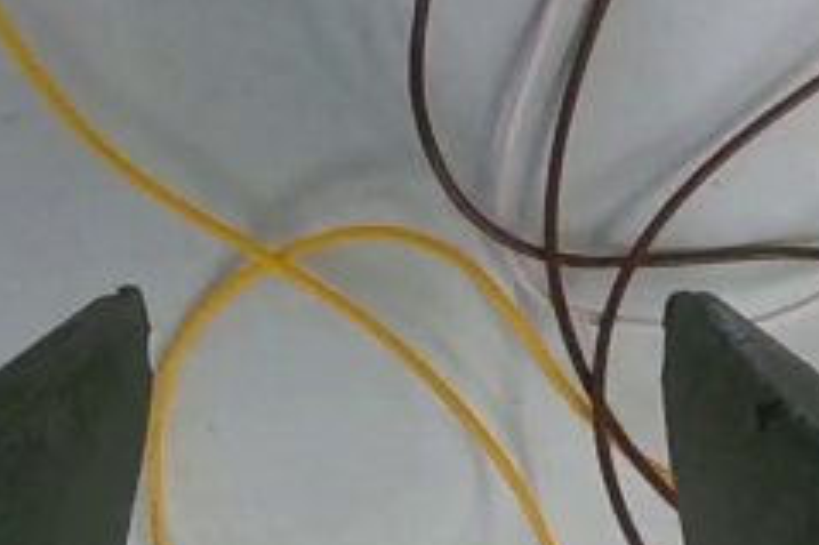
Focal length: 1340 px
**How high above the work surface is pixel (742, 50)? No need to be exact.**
Approx. 0 cm.

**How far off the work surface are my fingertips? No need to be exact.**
Approx. 4 cm.

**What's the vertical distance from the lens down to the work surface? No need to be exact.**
Approx. 18 cm.

